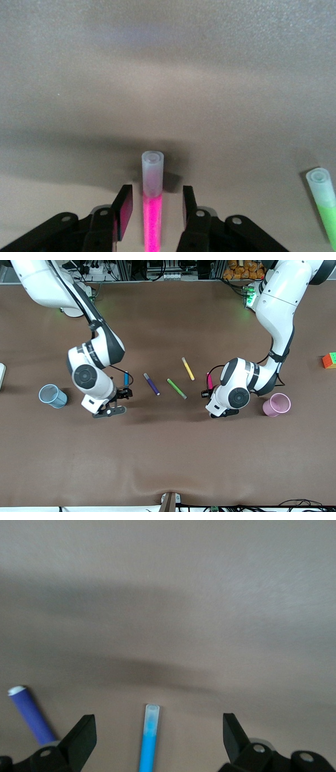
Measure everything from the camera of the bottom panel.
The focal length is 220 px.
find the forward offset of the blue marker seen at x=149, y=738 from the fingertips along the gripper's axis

To be level with the blue marker seen at x=149, y=738, the gripper must still advance 2.7 in.

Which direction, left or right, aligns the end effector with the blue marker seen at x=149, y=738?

To grasp the blue marker seen at x=149, y=738, the jaws have to slide left.

